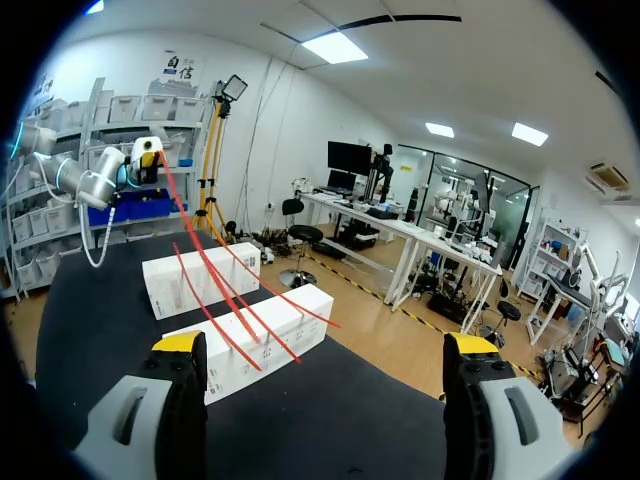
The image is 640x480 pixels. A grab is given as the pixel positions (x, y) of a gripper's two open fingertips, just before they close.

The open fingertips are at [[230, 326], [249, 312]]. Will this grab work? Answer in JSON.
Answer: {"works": true}

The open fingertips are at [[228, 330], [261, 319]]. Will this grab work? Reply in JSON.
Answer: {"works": true}

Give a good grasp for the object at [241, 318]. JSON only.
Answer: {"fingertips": [[229, 320], [250, 313]]}

